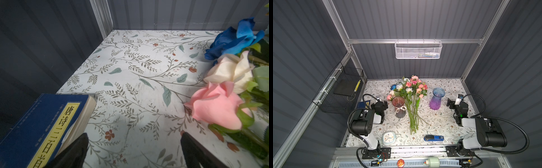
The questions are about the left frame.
What forward distance along the gripper's pointing direction separates the fingertips from the book at (43, 123)? Round it.
Answer:
5 cm more.
sideways move needed to align with the book at (43, 123)? Round it.
Answer:
Looks like 15 cm to the left.
